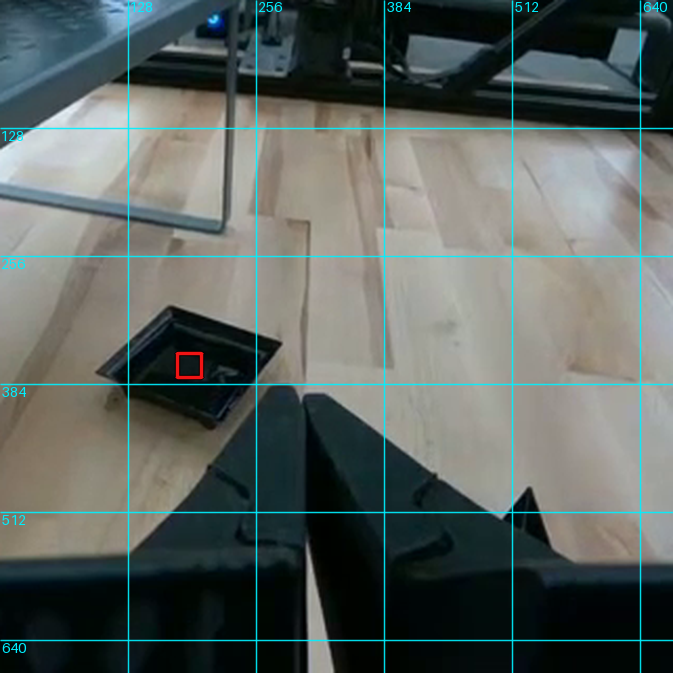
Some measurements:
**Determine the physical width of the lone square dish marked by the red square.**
Around 63 mm.

